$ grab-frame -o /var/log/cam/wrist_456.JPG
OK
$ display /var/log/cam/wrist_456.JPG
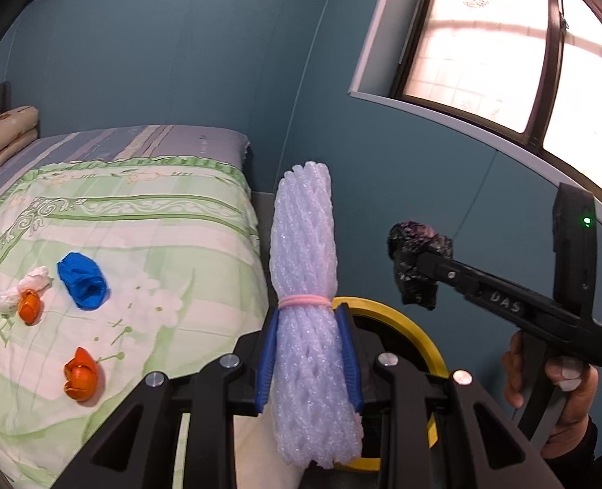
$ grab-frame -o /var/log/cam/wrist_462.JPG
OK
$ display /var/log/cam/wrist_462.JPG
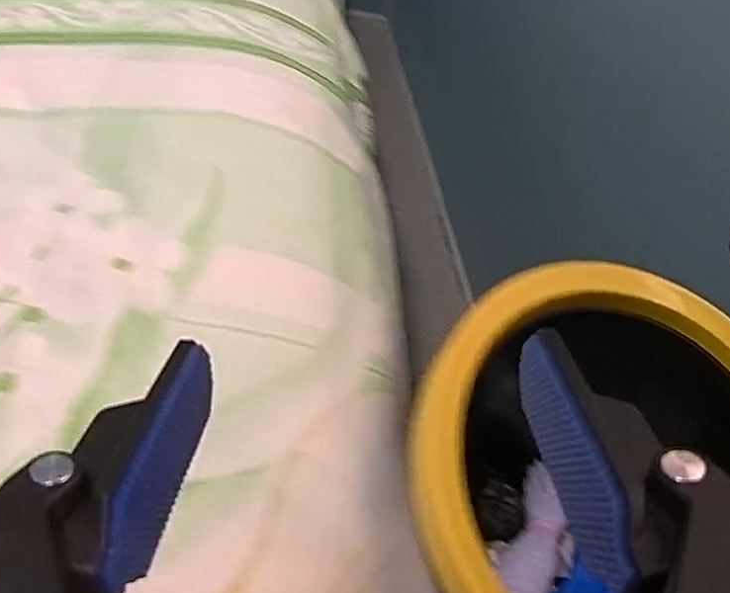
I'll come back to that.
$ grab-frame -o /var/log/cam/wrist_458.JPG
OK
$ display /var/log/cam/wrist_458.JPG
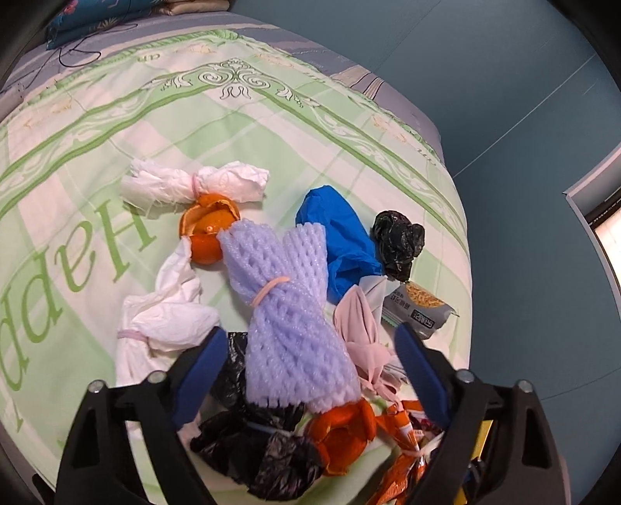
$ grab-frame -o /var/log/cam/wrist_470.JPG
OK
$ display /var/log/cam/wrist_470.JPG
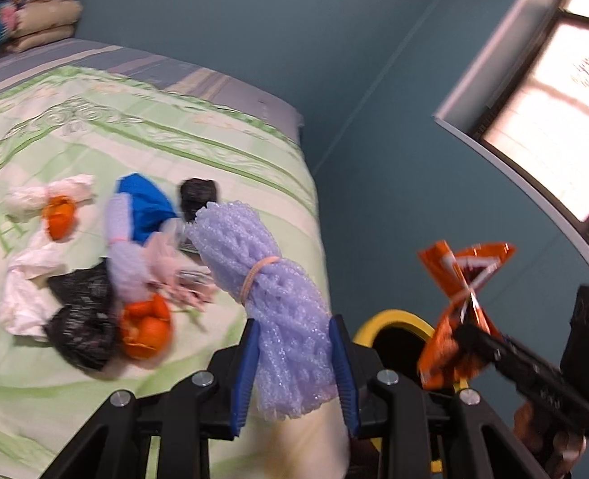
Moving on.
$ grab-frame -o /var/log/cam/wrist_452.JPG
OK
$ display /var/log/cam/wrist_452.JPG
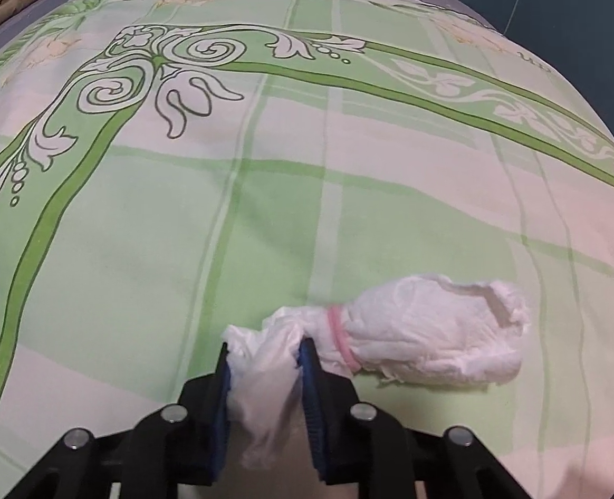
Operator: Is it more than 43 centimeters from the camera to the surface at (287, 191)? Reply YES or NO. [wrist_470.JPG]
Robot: YES
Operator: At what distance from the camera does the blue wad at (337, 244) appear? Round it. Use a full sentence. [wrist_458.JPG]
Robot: Along the camera's viewing axis, the blue wad at (337, 244) is 22 centimeters out.
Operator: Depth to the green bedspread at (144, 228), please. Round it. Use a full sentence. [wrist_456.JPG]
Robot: The picture puts the green bedspread at (144, 228) at a depth of 44 centimeters.
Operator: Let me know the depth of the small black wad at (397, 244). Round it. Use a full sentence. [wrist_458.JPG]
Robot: Relative to the camera, the small black wad at (397, 244) sits at a depth of 24 centimeters.
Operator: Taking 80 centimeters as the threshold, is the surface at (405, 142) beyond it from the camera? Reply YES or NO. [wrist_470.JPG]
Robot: YES
